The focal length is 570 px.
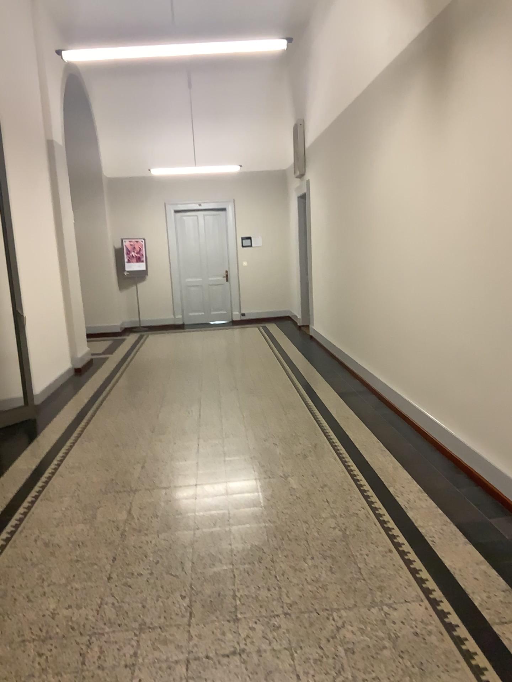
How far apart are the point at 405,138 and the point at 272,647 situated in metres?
3.78

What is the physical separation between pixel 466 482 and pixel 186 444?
81.8 inches

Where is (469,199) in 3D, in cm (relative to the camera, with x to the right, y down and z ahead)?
(131, -82, 348)

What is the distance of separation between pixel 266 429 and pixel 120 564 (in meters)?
2.11

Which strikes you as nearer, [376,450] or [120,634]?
[120,634]

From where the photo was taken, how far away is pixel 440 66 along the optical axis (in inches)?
149

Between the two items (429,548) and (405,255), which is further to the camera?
(405,255)

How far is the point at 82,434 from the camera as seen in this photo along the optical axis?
4.77 m

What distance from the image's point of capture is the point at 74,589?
265 cm

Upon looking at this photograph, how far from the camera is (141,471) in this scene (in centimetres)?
399

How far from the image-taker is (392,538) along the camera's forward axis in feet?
9.71

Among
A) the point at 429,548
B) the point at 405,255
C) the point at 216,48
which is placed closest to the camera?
the point at 429,548

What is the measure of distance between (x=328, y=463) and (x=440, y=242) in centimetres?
173

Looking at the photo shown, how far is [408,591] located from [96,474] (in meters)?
2.33

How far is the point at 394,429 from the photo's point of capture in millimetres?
4645

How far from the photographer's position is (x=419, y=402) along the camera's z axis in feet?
15.0

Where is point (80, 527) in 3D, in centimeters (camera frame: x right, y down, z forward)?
(-100, 111, 325)

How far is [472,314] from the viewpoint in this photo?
141 inches

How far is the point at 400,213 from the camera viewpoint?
474 centimetres

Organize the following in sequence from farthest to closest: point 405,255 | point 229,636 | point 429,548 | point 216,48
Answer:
1. point 405,255
2. point 216,48
3. point 429,548
4. point 229,636

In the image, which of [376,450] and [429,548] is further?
[376,450]

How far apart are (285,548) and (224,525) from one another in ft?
1.40

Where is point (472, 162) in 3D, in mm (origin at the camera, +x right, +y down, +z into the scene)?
(1300, -1025, 3400)
